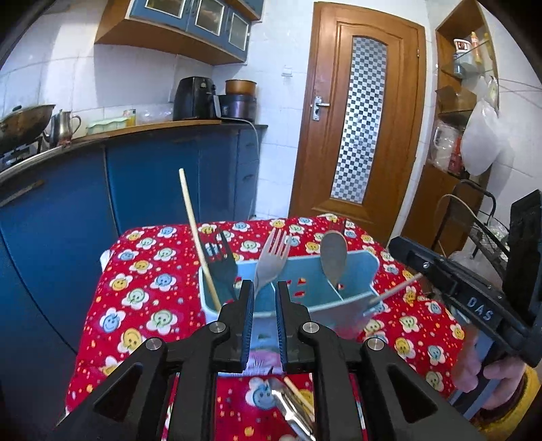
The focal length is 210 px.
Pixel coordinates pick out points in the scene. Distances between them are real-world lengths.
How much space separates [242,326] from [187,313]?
20.5 cm

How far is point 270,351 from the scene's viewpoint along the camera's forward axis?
0.518 feet

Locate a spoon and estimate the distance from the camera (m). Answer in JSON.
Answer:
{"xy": [334, 254], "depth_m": 0.201}

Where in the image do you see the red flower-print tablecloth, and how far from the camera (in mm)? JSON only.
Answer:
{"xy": [146, 292], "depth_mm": 260}

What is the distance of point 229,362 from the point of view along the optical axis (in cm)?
6.0

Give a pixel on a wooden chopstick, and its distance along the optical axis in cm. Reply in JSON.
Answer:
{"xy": [195, 231], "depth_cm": 17.3}

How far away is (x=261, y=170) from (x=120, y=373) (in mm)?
1683

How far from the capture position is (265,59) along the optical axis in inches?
46.79

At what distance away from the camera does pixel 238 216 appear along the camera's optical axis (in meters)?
1.53

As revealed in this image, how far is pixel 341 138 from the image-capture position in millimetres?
1293

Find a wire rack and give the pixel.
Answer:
(488, 231)

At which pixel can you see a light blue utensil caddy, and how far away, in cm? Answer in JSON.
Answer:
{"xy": [359, 263], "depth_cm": 23.4}

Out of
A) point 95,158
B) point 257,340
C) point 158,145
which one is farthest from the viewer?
point 158,145

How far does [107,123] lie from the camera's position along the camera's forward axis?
0.68 meters

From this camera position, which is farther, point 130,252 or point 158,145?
point 158,145

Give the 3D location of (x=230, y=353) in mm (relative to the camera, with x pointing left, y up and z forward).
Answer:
(12, -41, 62)

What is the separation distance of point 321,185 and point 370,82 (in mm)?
878

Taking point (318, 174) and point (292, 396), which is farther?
point (318, 174)

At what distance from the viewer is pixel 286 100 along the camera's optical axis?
130.9 cm

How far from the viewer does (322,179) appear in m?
1.47

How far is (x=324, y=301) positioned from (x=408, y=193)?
1.49 m

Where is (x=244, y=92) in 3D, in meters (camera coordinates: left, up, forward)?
(0.153, 0.965, 1.202)

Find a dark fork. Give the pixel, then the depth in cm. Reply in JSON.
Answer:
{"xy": [222, 261], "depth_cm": 17.8}
